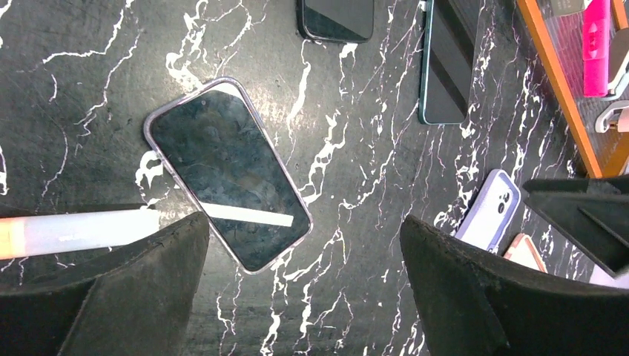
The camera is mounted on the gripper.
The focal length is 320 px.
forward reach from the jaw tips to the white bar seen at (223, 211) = 5.8 cm
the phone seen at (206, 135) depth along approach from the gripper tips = 8.9 cm
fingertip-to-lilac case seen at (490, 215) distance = 37.8 cm
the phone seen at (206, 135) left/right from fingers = left: 7.0 cm
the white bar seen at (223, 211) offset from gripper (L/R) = left: 6.3 cm
